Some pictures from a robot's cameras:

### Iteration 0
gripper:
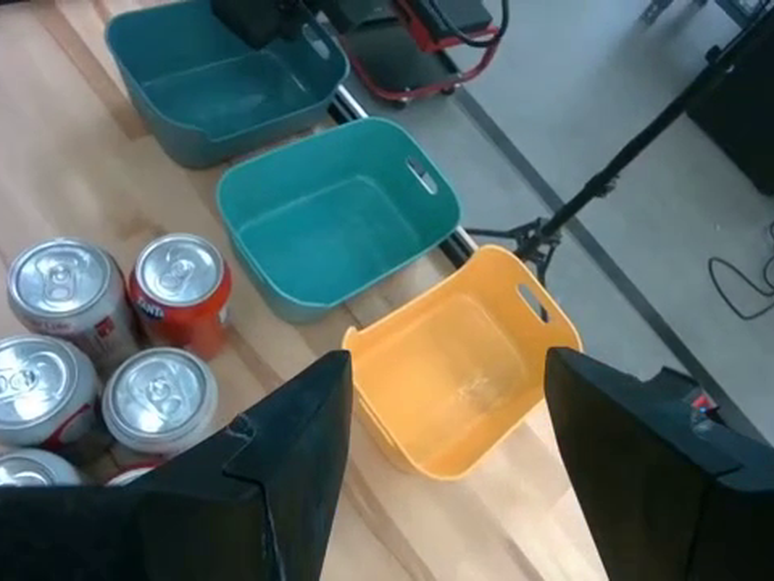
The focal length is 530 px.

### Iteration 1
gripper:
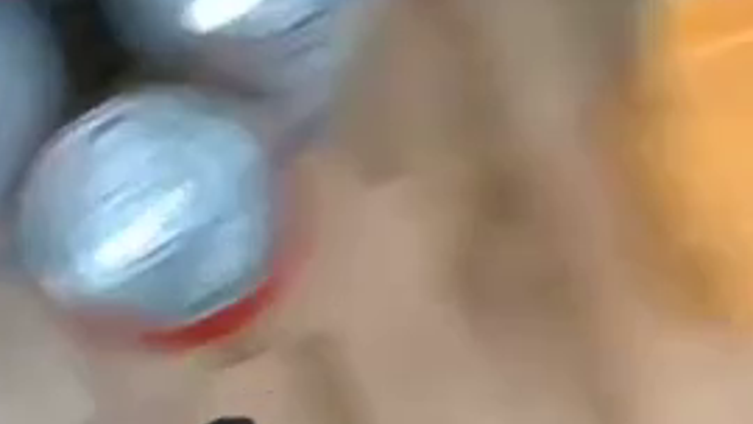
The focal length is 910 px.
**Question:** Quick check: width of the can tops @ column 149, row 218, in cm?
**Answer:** 5.7 centimetres

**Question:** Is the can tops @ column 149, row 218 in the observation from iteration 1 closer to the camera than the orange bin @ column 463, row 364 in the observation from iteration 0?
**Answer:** Yes

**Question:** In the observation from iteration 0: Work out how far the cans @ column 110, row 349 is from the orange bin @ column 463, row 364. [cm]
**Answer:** 30.6 centimetres

